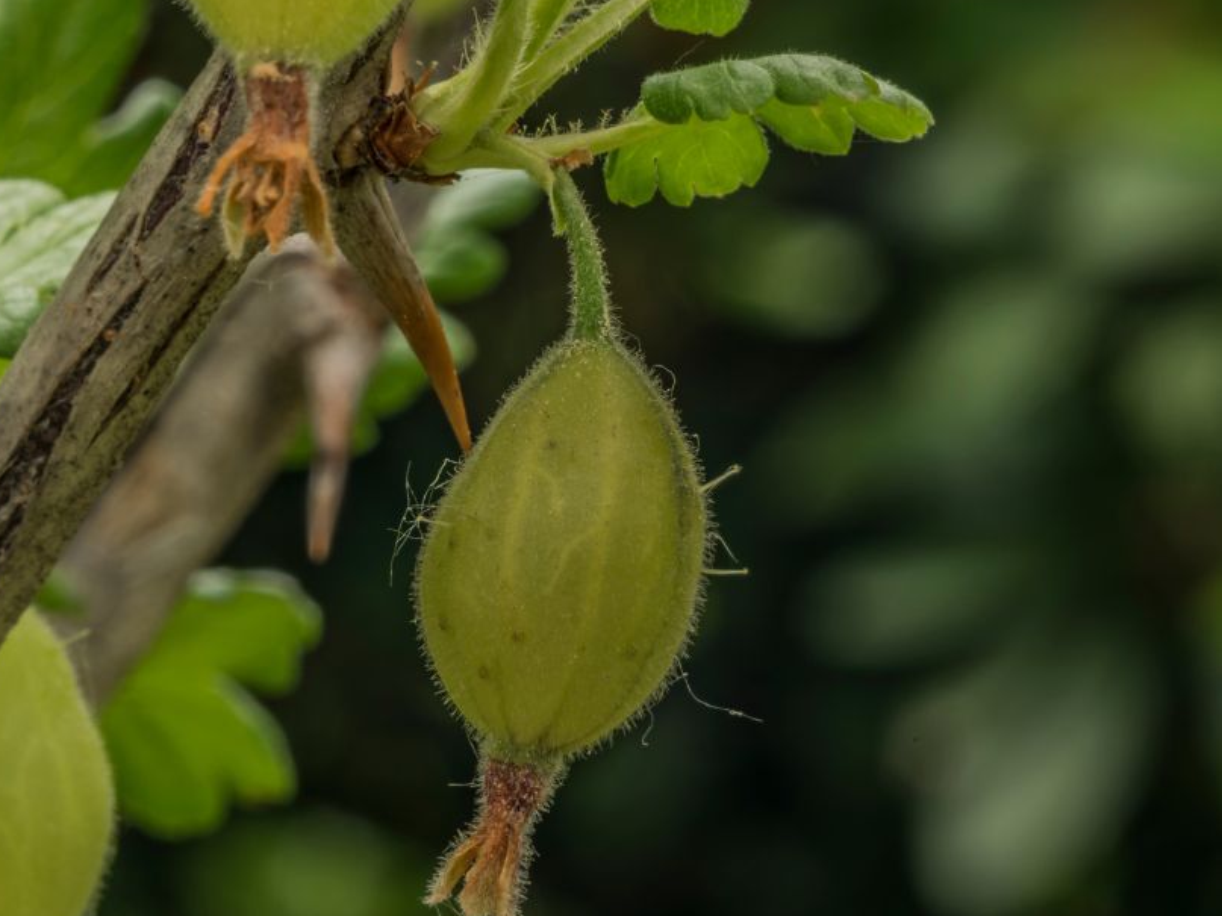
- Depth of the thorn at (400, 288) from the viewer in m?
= 0.160
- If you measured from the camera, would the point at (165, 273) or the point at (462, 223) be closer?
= point at (165, 273)
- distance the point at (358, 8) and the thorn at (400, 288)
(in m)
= 0.016
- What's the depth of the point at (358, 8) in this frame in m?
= 0.149
